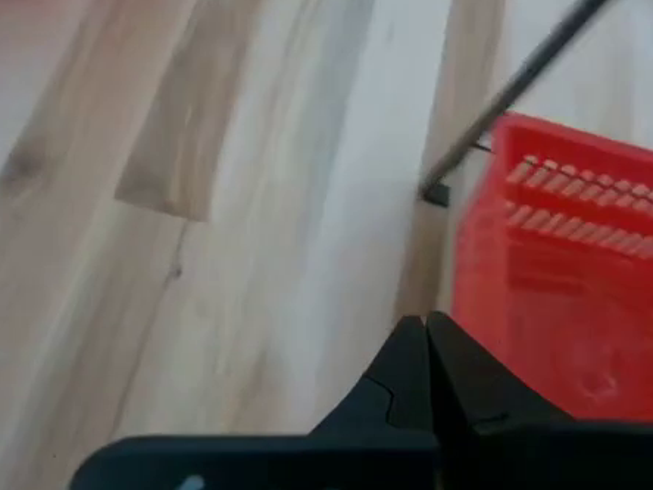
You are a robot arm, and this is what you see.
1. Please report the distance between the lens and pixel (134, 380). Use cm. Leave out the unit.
19.0
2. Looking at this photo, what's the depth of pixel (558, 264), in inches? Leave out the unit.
7.5
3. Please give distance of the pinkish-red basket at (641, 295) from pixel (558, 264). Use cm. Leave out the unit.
4.2
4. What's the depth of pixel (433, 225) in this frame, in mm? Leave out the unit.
234
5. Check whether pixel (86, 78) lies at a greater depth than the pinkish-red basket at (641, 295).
Yes.
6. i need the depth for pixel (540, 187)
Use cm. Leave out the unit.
16.2
